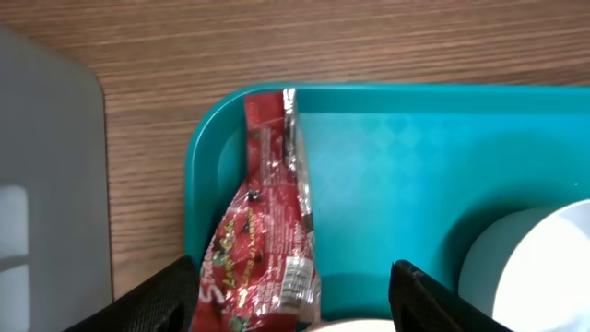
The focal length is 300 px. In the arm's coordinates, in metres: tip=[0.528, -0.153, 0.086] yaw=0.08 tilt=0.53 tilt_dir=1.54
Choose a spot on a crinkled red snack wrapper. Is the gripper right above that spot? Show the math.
Crinkled red snack wrapper: at (263, 241)
Where the gripper would land: (285, 238)
Offset right in the image ≈ -0.012 m
Offset up in the image ≈ -0.002 m
Image right, in the arm's axes = (cos(yaw), sin(yaw)) = (cos(0.08), sin(0.08)) = (0.997, 0.080)
Image up, in the arm's axes = (-sin(yaw), cos(yaw)) = (-0.080, 0.997)
Move = offset right * image right + offset up * image up = -0.012 * (0.997, 0.080) + (-0.002) * (-0.080, 0.997) = (-0.012, -0.003) m
New position = tip + move = (0.528, -0.153) + (-0.012, -0.003) = (0.516, -0.156) m
Distance to move = sqrt((-0.012)^2 + (-0.003)^2) = 0.012 m
Lined up (within 0.02 m)? 0.012 < 0.02, so yes
